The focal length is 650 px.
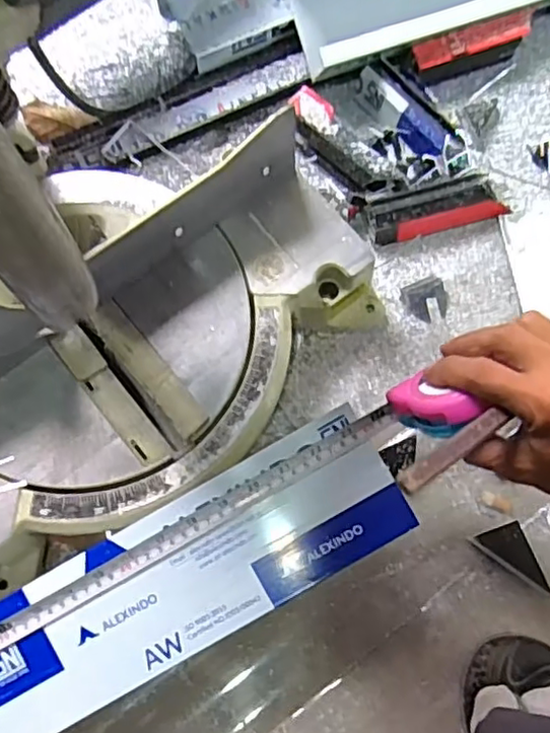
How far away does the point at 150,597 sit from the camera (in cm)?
44.3

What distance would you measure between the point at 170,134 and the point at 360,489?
41.1cm

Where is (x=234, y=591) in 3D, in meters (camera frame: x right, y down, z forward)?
(-0.028, 0.160, 0.441)

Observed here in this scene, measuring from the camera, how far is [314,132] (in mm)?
645

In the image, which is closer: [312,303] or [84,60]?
[312,303]

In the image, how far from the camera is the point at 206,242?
0.564 metres

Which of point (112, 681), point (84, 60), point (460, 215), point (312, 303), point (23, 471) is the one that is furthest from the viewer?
point (84, 60)

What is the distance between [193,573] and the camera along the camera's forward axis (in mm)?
445

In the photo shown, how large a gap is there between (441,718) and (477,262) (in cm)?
41.3

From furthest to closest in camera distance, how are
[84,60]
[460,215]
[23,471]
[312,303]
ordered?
[84,60] > [460,215] > [312,303] > [23,471]

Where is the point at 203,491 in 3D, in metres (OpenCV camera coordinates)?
(-0.051, 0.090, 0.454)

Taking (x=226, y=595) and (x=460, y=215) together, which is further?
(x=460, y=215)

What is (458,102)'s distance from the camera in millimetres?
690

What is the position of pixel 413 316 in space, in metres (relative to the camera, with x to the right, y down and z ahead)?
(0.130, -0.044, 0.615)

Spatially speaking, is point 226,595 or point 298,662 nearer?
point 226,595

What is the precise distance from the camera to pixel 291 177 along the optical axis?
1.885 feet

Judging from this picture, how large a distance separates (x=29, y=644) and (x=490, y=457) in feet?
1.129

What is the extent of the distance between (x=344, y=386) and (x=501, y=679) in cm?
28.1

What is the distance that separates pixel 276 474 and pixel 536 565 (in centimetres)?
24.9

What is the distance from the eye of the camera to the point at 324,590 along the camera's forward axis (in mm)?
526

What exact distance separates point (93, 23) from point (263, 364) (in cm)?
45.2

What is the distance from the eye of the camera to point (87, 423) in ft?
1.690

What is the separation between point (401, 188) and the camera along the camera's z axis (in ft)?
2.087
